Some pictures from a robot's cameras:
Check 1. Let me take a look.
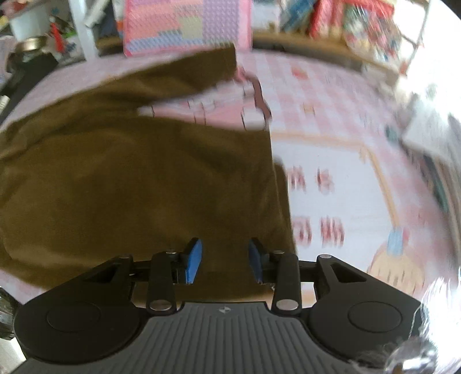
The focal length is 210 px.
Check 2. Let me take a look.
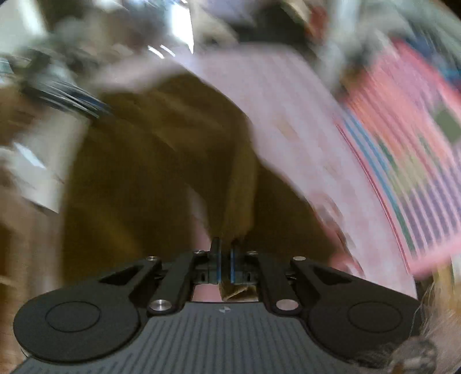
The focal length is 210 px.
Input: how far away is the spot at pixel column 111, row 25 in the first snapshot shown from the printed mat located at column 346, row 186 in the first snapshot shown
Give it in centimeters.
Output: Approximately 72.4cm.
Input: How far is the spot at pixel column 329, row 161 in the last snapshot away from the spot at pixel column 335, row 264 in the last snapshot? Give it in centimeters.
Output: Approximately 17.2cm.
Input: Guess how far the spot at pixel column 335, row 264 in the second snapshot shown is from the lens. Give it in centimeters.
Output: Approximately 23.7cm.
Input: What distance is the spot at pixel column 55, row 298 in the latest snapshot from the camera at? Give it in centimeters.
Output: Approximately 4.6cm.
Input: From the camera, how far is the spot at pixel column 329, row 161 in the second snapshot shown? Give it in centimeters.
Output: Approximately 32.5cm.
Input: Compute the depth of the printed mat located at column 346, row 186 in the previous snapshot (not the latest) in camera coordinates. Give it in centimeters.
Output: Approximately 23.0cm.
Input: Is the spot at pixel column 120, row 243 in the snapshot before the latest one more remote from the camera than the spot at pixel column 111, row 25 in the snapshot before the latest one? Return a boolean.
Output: False
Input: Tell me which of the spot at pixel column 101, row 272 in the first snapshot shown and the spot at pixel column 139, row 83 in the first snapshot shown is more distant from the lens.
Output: The spot at pixel column 139, row 83 in the first snapshot shown.
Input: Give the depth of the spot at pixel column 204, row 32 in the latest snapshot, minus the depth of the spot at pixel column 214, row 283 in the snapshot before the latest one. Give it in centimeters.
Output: 41.1cm.
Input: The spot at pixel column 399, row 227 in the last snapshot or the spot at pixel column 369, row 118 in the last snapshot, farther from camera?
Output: The spot at pixel column 369, row 118 in the last snapshot.
